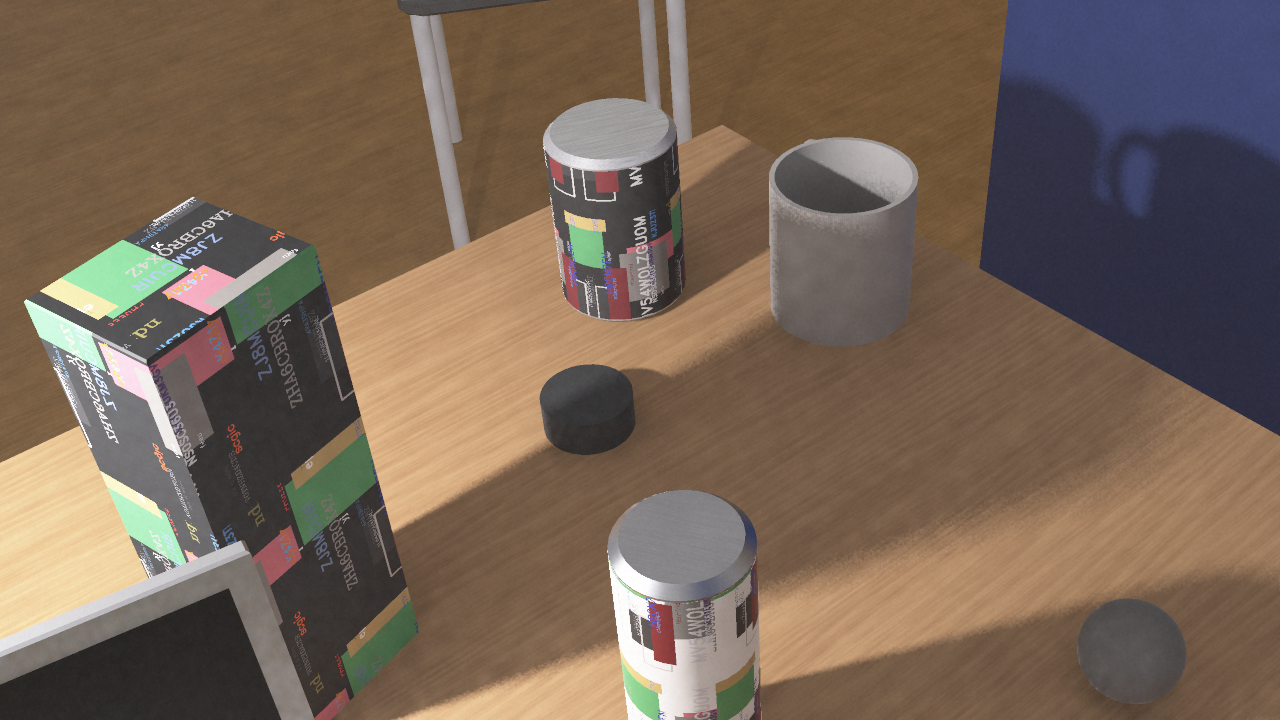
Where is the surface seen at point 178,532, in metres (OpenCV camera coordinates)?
(-0.174, 0.065, 0.516)

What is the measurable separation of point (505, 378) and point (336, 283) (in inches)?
60.52

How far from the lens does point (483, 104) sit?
104.94 inches

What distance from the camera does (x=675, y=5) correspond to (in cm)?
204.0

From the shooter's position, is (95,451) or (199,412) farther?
(95,451)

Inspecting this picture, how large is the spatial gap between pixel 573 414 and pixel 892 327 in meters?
0.19

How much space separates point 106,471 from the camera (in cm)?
52.4

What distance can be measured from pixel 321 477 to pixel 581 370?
222 millimetres

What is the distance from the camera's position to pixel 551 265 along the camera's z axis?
84.4 centimetres

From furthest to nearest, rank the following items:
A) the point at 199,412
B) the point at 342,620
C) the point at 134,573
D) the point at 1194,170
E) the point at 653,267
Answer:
1. the point at 1194,170
2. the point at 653,267
3. the point at 134,573
4. the point at 342,620
5. the point at 199,412

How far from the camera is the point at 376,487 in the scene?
56.6 cm

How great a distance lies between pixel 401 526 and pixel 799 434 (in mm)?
209

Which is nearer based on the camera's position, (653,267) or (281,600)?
(281,600)

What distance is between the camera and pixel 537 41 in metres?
2.86

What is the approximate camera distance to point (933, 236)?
2219 mm

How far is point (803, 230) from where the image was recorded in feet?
2.38

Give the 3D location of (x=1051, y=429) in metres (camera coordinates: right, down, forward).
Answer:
(0.211, 0.036, 0.701)
